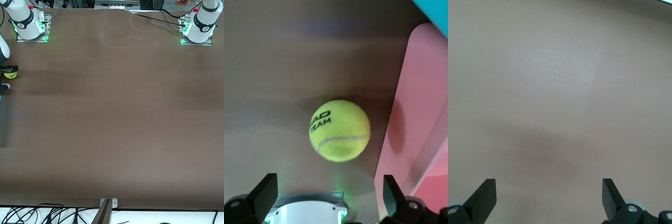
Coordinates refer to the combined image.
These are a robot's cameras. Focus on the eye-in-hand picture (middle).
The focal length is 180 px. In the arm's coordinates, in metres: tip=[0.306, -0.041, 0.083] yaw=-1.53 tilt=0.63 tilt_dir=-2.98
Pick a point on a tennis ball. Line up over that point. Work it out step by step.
Tennis ball: at (340, 130)
Going straight down, the gripper lands at: (330, 159)
Offset right in the picture ≈ 0.011 m
Offset up in the picture ≈ 0.030 m
Picture right, in the arm's axes = (cos(yaw), sin(yaw)) = (cos(-1.53), sin(-1.53)) = (0.041, -0.999)
Picture up, in the arm's axes = (-sin(yaw), cos(yaw)) = (0.999, 0.041)
Move = offset right · picture right + offset up · picture up = 0.011 · (0.041, -0.999) + 0.030 · (0.999, 0.041) = (0.030, -0.010) m
Goal = tip + move = (0.306, -0.041) + (0.030, -0.010) = (0.336, -0.051) m
Distance to move = √(0.030² + (-0.010)²) = 0.032 m
Lined up to begin with (within 0.02 m)? 0.032 ≥ 0.02, so no
